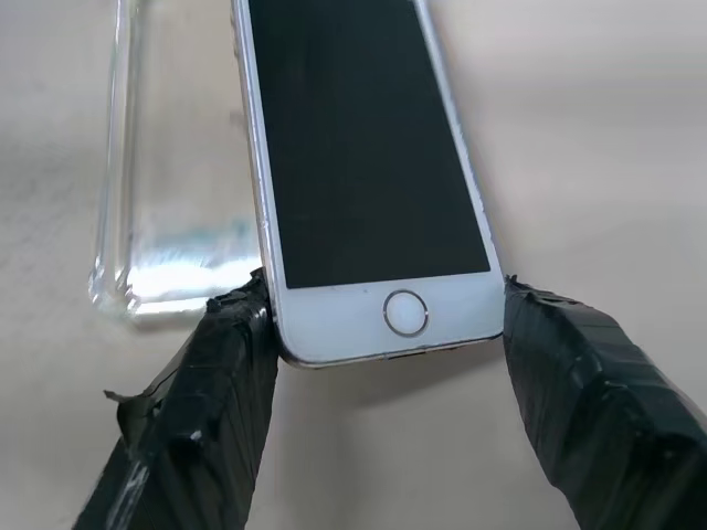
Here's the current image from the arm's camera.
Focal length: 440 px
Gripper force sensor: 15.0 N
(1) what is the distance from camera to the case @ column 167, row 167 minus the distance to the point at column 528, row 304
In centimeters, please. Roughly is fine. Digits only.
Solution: 4
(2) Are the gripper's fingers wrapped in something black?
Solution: Yes, they are.
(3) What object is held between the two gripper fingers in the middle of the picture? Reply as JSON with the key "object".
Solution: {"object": "smartphone"}
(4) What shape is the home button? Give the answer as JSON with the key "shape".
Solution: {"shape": "circle"}
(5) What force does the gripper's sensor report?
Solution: 15.0 N
